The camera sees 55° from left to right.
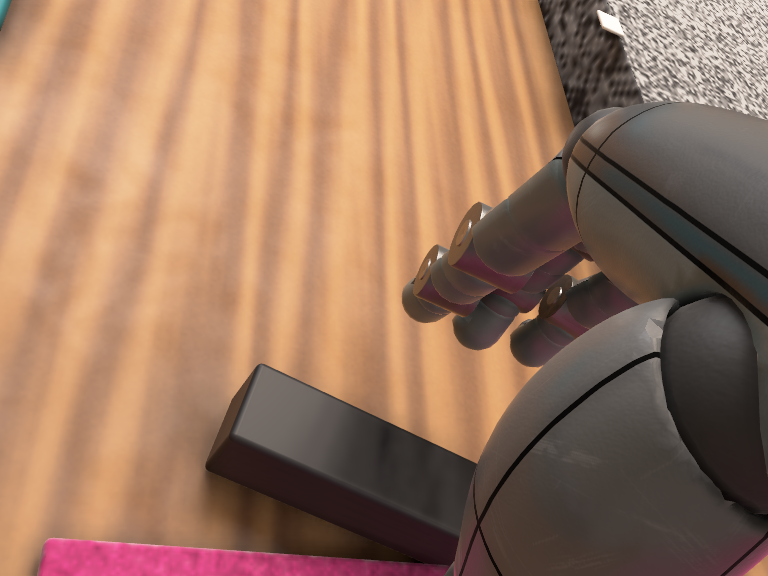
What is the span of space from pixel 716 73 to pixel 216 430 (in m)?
0.394

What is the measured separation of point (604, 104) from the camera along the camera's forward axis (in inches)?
16.74

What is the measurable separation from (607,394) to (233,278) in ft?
0.669

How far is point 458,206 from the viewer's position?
357mm

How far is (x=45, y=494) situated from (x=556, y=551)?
6.46 inches

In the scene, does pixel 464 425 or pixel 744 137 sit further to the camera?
pixel 464 425

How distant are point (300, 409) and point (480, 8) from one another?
34.2 centimetres

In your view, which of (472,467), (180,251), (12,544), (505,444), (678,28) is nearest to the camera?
(505,444)

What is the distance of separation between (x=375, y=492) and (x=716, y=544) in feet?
0.481

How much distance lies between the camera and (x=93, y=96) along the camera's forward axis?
0.945ft

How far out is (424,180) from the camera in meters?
0.355

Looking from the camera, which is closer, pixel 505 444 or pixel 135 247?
pixel 505 444

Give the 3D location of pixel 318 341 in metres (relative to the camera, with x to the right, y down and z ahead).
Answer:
(-0.025, 0.020, 0.276)

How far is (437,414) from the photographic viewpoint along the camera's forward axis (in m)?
0.283

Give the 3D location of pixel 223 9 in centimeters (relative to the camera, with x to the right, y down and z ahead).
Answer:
(-7.7, -13.4, 35.3)

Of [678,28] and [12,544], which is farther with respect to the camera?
[678,28]

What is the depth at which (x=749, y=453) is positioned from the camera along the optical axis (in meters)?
0.079

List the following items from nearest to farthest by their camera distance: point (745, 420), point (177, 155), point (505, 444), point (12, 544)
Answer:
point (745, 420) → point (505, 444) → point (12, 544) → point (177, 155)

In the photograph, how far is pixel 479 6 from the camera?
0.475 metres

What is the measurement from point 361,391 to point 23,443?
0.114 meters

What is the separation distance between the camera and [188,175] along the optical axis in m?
0.289

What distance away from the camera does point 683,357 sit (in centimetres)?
8.4

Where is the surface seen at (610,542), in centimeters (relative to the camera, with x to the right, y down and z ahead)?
(2.7, 3.0, 8.7)
